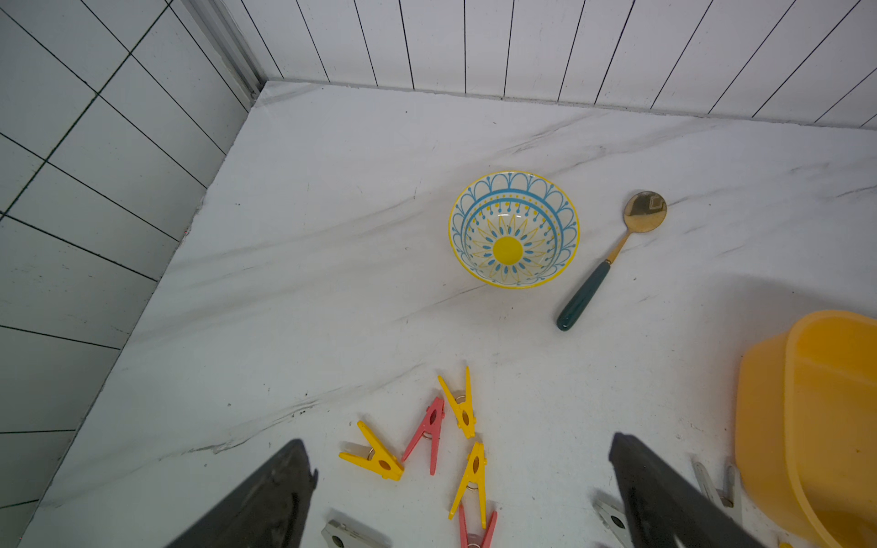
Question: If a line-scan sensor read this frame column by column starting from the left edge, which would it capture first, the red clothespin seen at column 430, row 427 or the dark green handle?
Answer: the red clothespin

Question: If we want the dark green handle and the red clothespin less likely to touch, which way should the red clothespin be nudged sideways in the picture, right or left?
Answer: left

